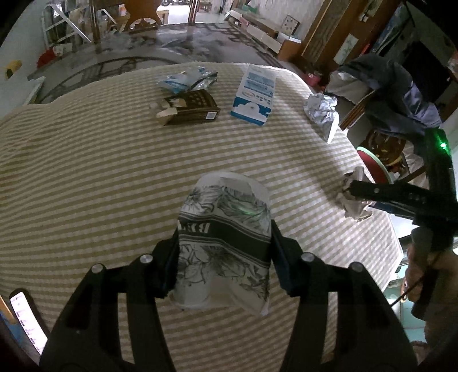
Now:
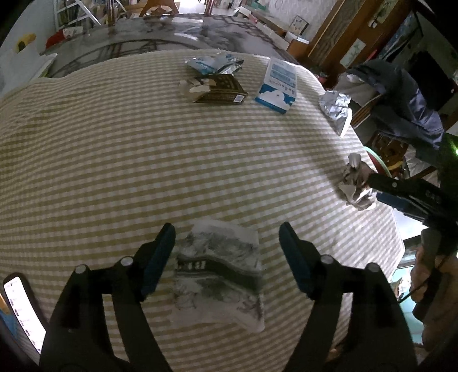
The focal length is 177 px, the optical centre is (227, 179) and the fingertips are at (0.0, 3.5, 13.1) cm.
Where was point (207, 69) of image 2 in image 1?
[179, 87]
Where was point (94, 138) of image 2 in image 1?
[76, 167]
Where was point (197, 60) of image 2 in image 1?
[169, 78]
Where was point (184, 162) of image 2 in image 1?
[156, 188]
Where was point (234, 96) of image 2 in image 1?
[205, 114]
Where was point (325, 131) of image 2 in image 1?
[309, 138]
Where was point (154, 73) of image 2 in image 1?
[130, 95]
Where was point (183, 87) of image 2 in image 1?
[153, 110]
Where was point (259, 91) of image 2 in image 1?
[233, 105]
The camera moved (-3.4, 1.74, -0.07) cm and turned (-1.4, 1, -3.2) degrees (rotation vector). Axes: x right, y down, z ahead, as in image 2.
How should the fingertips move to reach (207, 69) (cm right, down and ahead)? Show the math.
In image 1: (179, 87)
Lens distortion: too large to triangulate
Depth ≈ 20.4 cm
Right of the camera ≈ -2.7 cm
Down from the camera ≈ -14.8 cm
Offset = (right, down, depth) − fingertips = (-2.7, -14.8, 20.4) − (0.0, 3.5, 13.1) = (-2.7, -18.3, 7.3) cm
Between the fingers? no
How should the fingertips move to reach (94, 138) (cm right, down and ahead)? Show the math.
In image 1: (76, 167)
Lens distortion: too large to triangulate
Depth ≈ 15.3 cm
Right of the camera ≈ -15.1 cm
Down from the camera ≈ -4.6 cm
Offset = (right, down, depth) − fingertips = (-15.1, -4.6, 15.3) − (0.0, 3.5, 13.1) = (-15.1, -8.1, 2.2) cm
Between the fingers? no
